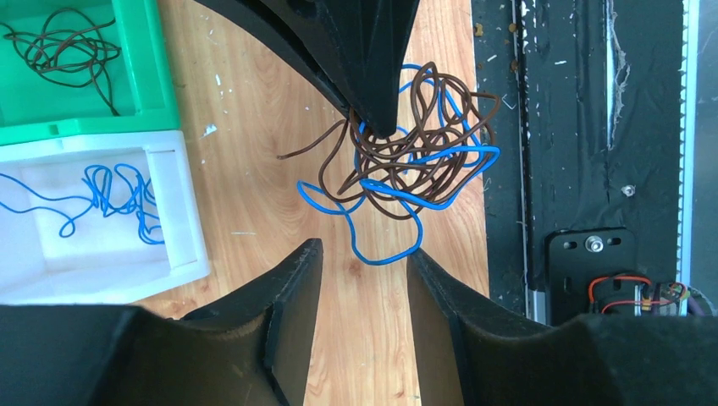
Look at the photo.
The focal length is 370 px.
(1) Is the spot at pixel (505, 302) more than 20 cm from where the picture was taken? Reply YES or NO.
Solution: YES
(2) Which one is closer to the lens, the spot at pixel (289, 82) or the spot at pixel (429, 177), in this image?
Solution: The spot at pixel (429, 177) is the nearer one.
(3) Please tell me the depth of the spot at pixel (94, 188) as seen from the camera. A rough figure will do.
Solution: It's roughly 32 cm from the lens.
